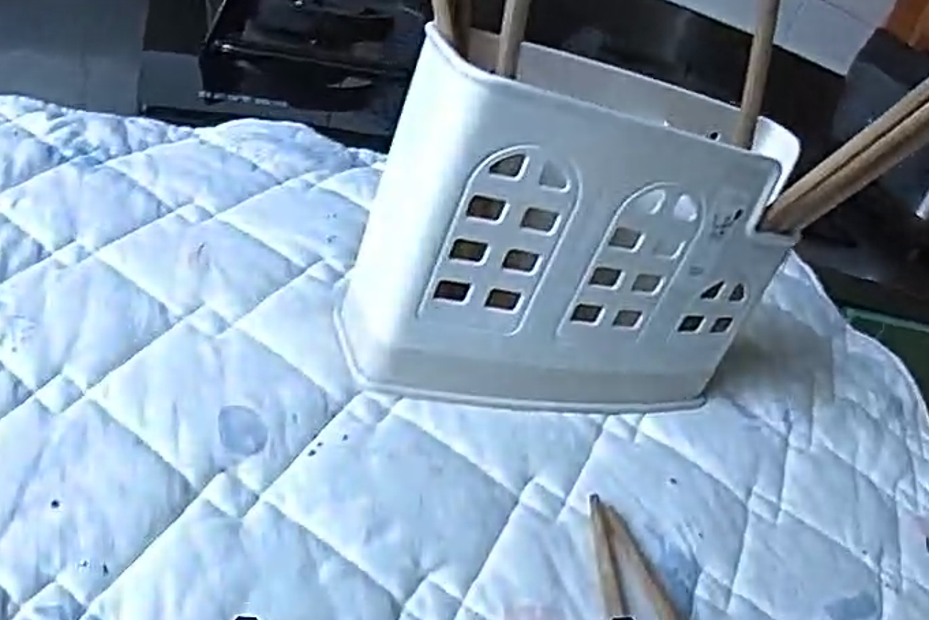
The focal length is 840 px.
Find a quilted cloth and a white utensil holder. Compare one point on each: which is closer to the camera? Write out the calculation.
Quilted cloth: pixel (3, 403), depth ≈ 28.1 cm
White utensil holder: pixel (564, 243), depth ≈ 32.2 cm
Comparison: 28.1 < 32.2
Answer: quilted cloth
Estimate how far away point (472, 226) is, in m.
0.31
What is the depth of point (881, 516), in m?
0.41
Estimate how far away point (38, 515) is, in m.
0.25
